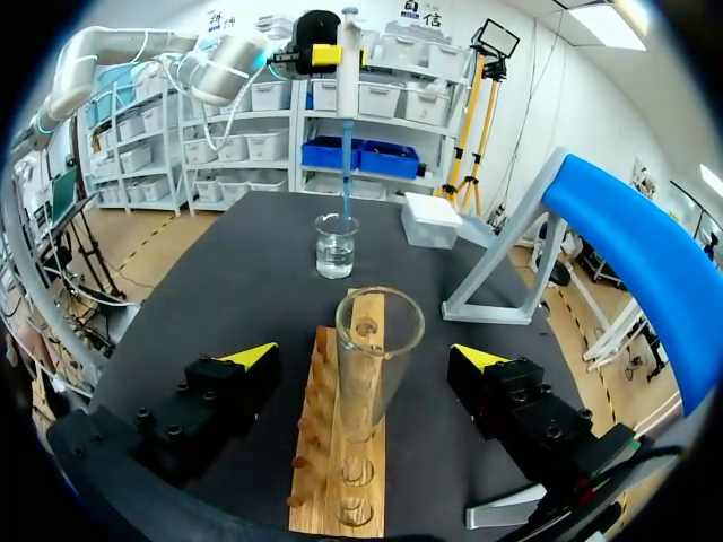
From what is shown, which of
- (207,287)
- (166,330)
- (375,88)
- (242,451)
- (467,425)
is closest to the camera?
(242,451)

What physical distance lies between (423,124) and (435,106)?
6.39 inches

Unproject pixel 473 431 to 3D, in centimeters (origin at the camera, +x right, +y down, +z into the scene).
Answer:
(11.8, 18.4, 19.3)

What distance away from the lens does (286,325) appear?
28.7 centimetres

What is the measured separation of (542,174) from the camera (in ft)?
0.648

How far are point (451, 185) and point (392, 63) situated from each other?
3.181 ft

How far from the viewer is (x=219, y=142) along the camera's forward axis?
152.3 centimetres

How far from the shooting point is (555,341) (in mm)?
296

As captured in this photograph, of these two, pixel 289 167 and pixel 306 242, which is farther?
pixel 289 167

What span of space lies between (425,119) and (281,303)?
156.6 cm

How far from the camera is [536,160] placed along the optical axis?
73.99 inches

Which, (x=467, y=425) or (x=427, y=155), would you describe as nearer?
(x=467, y=425)

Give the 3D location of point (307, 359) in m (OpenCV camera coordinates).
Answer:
(-0.067, 0.111, 0.254)

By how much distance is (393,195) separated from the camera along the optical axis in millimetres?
1978

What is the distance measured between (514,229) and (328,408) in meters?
0.277

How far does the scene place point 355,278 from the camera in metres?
0.378

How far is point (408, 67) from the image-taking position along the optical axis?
3.830 feet

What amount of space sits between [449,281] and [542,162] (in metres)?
2.554

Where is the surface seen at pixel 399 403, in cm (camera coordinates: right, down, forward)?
(3.5, 15.0, 22.2)

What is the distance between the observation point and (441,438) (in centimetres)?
18.9

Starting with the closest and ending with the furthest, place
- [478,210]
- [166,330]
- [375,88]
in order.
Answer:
1. [166,330]
2. [375,88]
3. [478,210]

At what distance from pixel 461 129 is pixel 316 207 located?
4.422 feet

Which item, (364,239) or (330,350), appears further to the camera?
(364,239)
